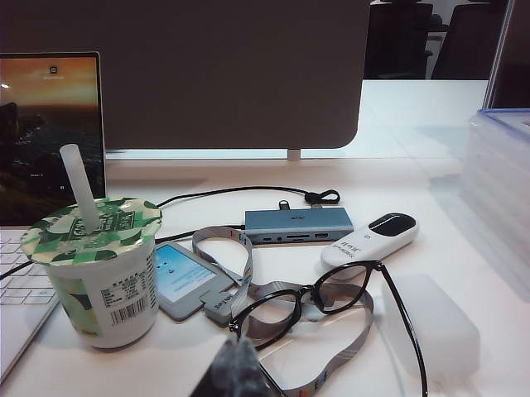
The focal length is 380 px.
How far should I advance the hand so its fingertips are level with the white laptop near x=50, y=93? Reply in plain English.
The approach depth from the fingertips to the white laptop near x=50, y=93 is about 14 inches.
Along the approach axis only, how far from the fingertips to the paper cup near x=100, y=272? Reply in plain English.
Ignoring sideways offset, the paper cup near x=100, y=272 is ahead of the fingertips along the gripper's pointing direction by 4 inches.
How far sideways must you move the gripper to be aligned with the paper cup near x=100, y=272? Reply in plain English.
Laterally, the paper cup near x=100, y=272 lies away from the gripper tips by 4 inches left.
Lateral offset, tool tip to the white laptop near x=50, y=93? Reply in plain English.
The lateral shift required before the jaws line up with the white laptop near x=50, y=93 is 10 inches left.
